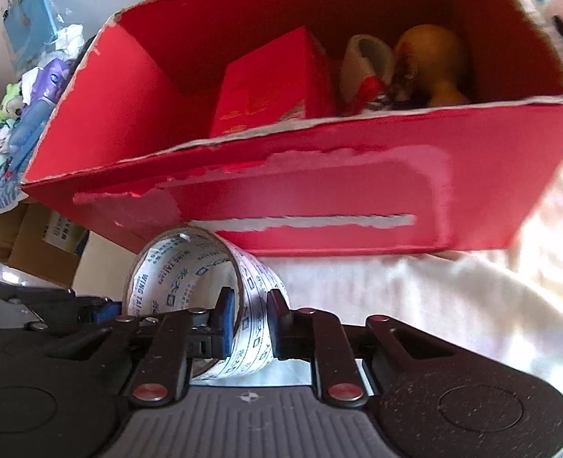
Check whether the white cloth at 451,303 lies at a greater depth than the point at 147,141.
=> No.
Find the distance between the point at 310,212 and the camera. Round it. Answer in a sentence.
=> The camera is 15 centimetres from the point at 310,212.
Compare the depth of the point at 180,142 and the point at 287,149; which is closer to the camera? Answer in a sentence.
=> I'd say the point at 287,149.
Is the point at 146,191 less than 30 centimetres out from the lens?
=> Yes.
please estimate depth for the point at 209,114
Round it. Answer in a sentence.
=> The camera is 32 centimetres from the point at 209,114.
